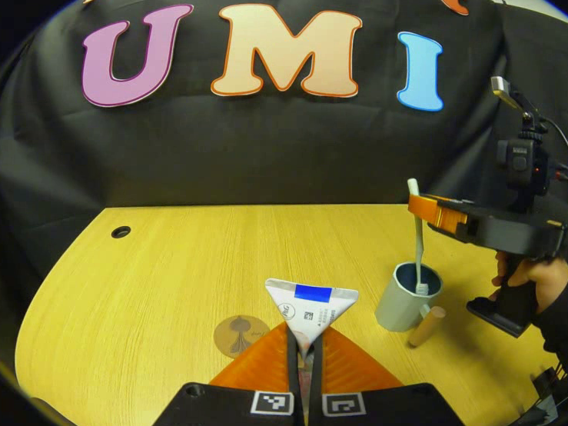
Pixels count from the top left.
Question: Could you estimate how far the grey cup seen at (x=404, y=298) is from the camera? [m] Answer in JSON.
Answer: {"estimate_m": 0.233}

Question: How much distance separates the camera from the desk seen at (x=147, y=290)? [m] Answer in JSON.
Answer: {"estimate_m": 0.325}

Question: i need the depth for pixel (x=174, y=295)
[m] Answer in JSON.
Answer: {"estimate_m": 0.322}

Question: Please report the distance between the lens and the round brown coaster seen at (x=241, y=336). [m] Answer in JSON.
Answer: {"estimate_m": 0.263}

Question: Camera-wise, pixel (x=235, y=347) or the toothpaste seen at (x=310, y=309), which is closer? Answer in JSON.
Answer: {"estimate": "toothpaste seen at (x=310, y=309)"}

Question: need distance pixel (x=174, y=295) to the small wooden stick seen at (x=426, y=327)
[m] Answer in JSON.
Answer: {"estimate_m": 0.337}

